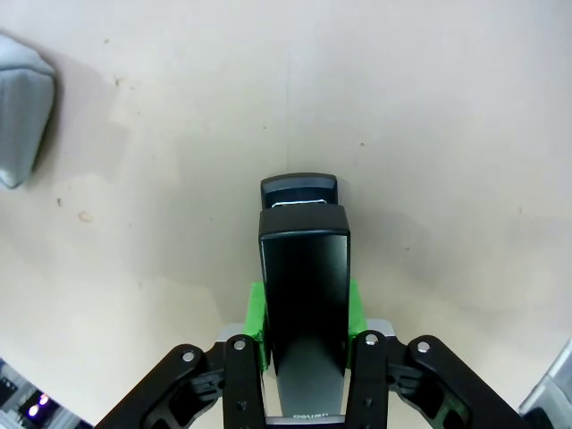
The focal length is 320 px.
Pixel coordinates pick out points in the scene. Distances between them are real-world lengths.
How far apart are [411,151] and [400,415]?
0.160 metres

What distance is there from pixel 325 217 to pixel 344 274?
20 mm

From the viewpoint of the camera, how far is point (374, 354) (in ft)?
0.314

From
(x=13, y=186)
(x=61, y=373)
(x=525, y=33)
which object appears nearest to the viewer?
(x=525, y=33)

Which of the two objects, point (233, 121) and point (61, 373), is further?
point (61, 373)

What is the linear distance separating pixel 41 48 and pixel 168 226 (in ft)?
0.469

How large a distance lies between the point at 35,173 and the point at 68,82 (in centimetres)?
6.2

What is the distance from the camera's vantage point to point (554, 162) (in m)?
0.122

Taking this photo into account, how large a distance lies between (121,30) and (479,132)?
181 millimetres

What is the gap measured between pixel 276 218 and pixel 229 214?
0.049m

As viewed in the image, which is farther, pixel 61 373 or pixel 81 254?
pixel 61 373

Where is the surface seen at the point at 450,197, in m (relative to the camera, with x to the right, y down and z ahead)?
(0.075, -0.011, 0.135)

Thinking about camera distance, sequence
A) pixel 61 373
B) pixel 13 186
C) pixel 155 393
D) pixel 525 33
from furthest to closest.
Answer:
pixel 61 373
pixel 13 186
pixel 525 33
pixel 155 393

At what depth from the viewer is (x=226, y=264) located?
157 millimetres

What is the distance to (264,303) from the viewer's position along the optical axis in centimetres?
12.8

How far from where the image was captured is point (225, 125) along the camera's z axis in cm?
13.9

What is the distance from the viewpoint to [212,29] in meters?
0.128

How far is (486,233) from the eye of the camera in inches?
5.40

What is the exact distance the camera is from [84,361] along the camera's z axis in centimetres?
19.6

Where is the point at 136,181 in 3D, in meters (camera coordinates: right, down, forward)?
(-0.075, -0.020, 0.151)

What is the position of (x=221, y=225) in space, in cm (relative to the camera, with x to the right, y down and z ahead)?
(-3.1, 0.2, 15.2)

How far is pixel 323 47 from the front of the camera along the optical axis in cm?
12.5

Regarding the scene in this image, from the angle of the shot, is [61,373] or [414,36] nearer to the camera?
[414,36]
